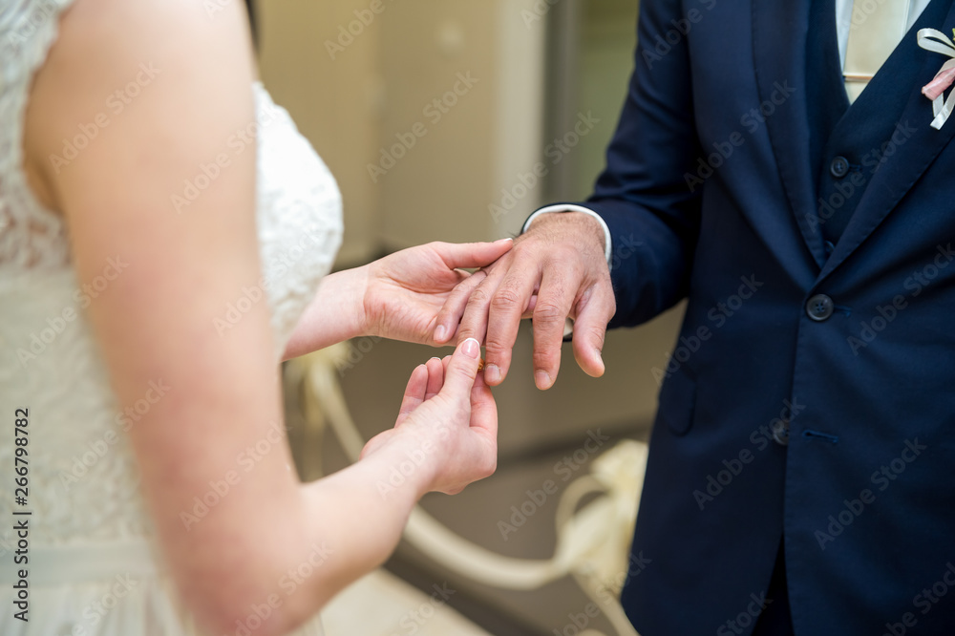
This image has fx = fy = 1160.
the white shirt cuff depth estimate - 109.1 cm.
